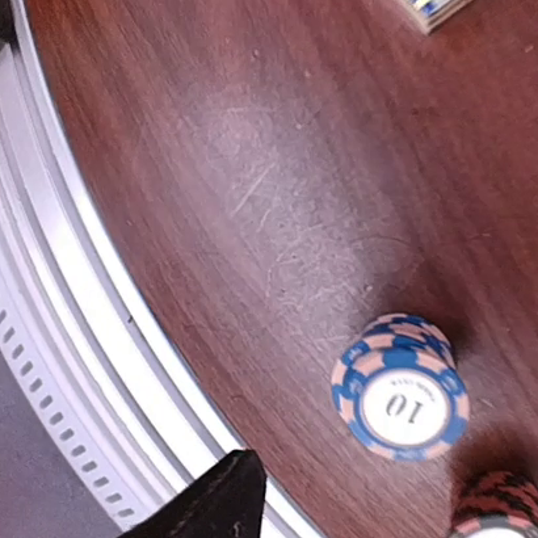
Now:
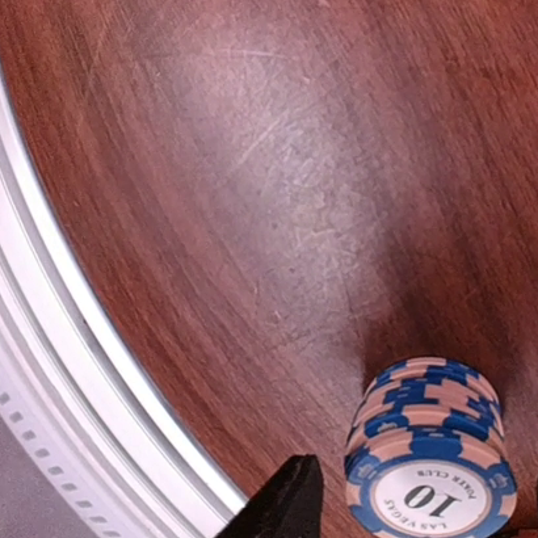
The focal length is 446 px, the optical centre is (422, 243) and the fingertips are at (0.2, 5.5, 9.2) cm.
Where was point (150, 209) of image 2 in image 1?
[190, 222]
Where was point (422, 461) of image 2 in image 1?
[392, 372]
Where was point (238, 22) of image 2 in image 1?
[252, 90]
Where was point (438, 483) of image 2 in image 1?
[407, 391]
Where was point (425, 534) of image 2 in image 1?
[407, 444]
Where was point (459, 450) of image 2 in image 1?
[416, 358]
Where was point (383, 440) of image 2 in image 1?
[364, 360]
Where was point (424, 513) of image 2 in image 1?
[402, 421]
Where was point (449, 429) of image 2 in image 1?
[407, 345]
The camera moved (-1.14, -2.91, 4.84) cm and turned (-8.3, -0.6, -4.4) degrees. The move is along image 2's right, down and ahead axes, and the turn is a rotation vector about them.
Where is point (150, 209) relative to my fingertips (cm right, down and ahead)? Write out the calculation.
Same point in image 1: (190, 222)
Lens distortion: significant, but it mostly cancels in the depth
Without the rotation = (190, 222) rotated by (8.3, 0.6, 4.4) degrees = (196, 139)
Parallax in y = 139 − 209 = -70 px
Pixels from centre = 139 − 243 = -104 px
Depth = (focal length × move down − pixels from centre × move ahead) / parallax = (446 × (-2.91) − (-104) × 4.84) / (-70) = (-1297.86 − (-503.36)) / (-70) = -794.5 / (-70) = 11.3 cm
Right of the camera ≈ -7.9 cm
Down from the camera ≈ -1.0 cm
Offset = (right, down, depth) − fingertips = (-7.9, -1.0, 11.3) − (0.2, 5.5, 9.2) = (-8.1, -6.5, 2.1) cm
Between the fingers? no
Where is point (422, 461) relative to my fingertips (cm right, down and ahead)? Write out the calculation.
Same point in image 1: (392, 372)
Lens distortion: too large to triangulate
Depth ≈ 8.5 cm
Right of the camera ≈ 0.0 cm
Down from the camera ≈ 4.5 cm
Offset = (right, down, depth) − fingertips = (0.0, 4.5, 8.5) − (0.2, 5.5, 9.2) = (-0.2, -1.0, -0.7) cm
Between the fingers? maybe
